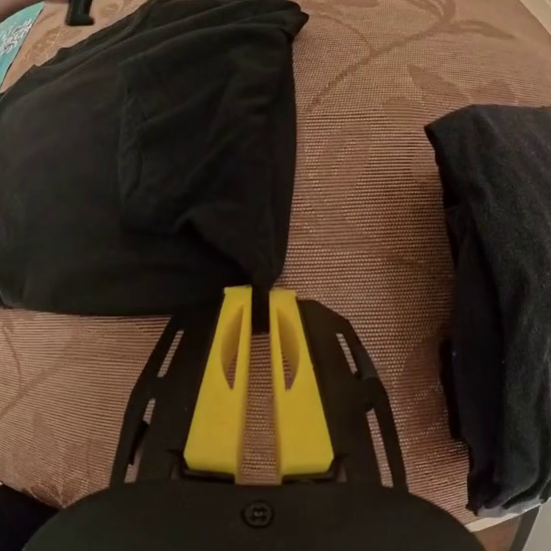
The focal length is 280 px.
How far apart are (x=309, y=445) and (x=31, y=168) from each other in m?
0.339

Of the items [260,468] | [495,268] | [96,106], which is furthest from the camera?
[96,106]

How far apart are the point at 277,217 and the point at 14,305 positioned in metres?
0.277

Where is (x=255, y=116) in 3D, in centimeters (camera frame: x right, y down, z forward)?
(-1.3, -11.4, 18.3)

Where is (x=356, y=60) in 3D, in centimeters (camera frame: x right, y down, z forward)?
(7.1, -18.2, 19.5)

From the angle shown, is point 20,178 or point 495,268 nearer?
point 495,268

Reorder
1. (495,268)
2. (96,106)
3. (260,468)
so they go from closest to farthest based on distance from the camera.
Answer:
1. (495,268)
2. (260,468)
3. (96,106)

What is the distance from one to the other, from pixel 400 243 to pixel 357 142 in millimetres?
78

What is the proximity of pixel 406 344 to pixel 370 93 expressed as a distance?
0.612 feet

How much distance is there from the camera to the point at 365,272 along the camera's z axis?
17.5cm

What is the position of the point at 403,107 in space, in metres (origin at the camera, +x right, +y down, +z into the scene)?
(0.100, -0.129, 0.184)

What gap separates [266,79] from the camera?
0.188 metres

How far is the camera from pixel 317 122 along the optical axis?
190 millimetres

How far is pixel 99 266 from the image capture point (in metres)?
0.187

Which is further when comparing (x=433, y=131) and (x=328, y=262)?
(x=328, y=262)

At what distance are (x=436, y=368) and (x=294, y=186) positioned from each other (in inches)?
6.01

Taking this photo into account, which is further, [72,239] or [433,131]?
[72,239]

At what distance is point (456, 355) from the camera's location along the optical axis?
124 millimetres

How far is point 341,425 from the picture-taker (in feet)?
0.214

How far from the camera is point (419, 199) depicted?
175 millimetres

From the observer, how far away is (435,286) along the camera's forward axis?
6.63 inches

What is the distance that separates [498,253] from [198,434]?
0.441 feet

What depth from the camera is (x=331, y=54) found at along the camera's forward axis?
198mm
